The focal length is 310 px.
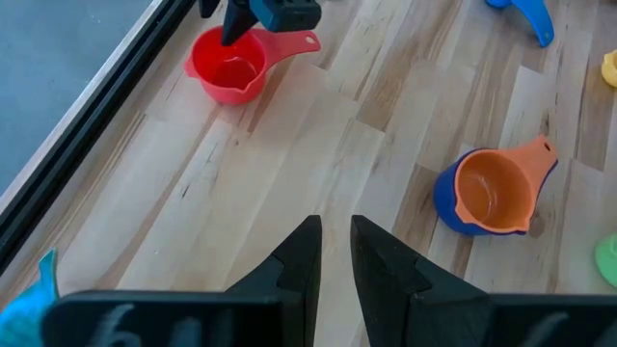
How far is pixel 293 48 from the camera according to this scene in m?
0.332

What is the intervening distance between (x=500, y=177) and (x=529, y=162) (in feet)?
0.097

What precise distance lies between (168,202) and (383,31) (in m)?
0.334

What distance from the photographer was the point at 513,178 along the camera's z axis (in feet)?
1.024

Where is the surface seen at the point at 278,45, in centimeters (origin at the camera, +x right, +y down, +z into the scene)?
(-3.4, -13.7, 32.6)

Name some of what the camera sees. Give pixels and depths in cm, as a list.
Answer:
- dark blue-purple cup [445, 200]: 30.9 cm
- red cup [227, 66]: 35.6 cm

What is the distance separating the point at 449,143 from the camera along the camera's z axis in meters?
0.370

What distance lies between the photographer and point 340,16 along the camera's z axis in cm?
40.3

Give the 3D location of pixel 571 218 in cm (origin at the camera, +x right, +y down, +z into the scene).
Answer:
(30.5, 4.9, 36.1)

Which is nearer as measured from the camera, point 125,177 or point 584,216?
point 125,177

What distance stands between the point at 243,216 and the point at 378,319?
25.5cm

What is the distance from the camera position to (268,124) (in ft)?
1.150

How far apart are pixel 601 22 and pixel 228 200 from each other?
583 millimetres

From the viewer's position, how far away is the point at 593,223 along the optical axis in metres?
0.362

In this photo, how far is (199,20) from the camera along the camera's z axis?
0.377 m

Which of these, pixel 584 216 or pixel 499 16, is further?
pixel 499 16

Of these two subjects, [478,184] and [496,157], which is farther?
[478,184]

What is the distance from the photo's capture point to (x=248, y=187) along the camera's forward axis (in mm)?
328
